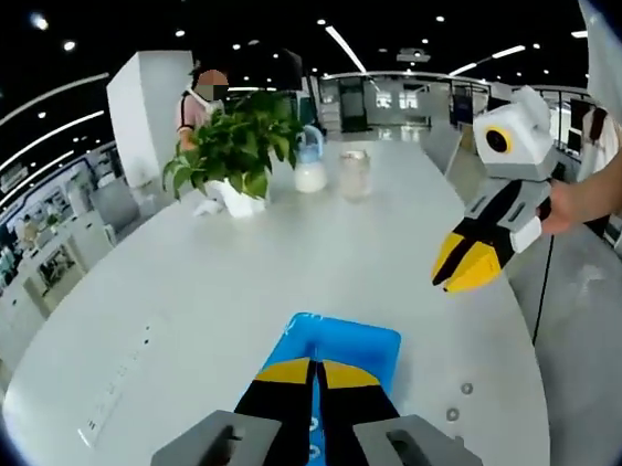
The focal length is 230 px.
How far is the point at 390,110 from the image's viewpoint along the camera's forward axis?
516.4 centimetres

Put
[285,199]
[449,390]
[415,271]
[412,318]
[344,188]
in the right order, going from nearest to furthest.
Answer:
[449,390] < [412,318] < [415,271] < [344,188] < [285,199]

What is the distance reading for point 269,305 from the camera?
0.347 metres

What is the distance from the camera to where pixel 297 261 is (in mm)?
437

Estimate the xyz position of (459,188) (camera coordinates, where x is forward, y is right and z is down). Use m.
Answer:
(2.668, 1.986, -0.634)

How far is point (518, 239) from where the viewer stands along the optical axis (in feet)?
0.411

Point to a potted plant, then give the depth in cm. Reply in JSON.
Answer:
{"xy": [233, 154], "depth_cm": 51.9}

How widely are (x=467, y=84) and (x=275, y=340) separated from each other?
6.961m

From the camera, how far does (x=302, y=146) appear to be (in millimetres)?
692

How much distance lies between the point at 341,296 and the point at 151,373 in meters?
0.322

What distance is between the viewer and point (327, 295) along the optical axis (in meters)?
0.349

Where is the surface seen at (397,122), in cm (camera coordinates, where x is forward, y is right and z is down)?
(524.7, 217.6, -288.7)

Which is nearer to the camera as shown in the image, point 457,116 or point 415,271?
point 415,271

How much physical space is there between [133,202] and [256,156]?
2.172 metres

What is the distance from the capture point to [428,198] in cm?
59.8

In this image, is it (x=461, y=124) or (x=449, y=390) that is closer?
(x=449, y=390)

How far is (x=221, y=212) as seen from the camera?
721 mm

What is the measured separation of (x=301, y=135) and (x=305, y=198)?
0.198m
